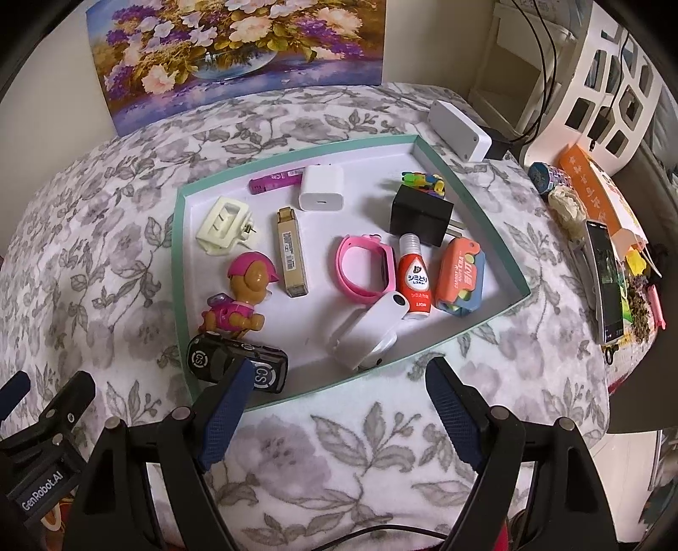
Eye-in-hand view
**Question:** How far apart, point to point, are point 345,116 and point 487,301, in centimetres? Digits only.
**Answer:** 31.9

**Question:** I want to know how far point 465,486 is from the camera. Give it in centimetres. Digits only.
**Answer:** 14.8

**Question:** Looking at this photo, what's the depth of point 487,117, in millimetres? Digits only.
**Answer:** 411

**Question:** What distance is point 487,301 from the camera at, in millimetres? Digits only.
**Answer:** 215

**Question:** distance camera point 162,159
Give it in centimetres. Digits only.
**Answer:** 29.1

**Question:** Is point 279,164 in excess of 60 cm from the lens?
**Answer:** Nope.

